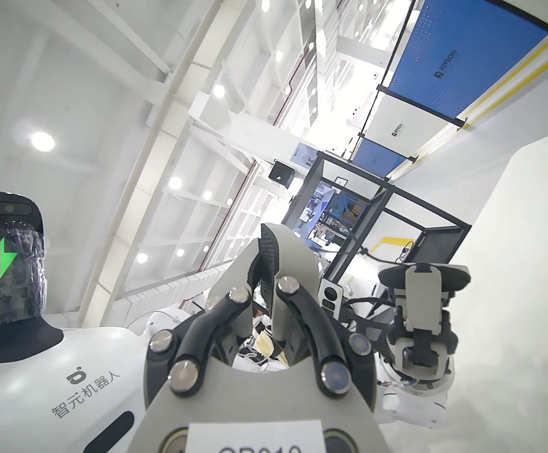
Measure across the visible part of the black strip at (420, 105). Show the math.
Actual size ~ 98.7 cm
Edge pixels: (377, 86), (463, 125)
Size in pixels = sqrt((463 - 377)**2 + (125 - 86)**2) = 94 px
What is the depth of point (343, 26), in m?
3.524
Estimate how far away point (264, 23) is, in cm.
268.6
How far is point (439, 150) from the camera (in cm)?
239.1
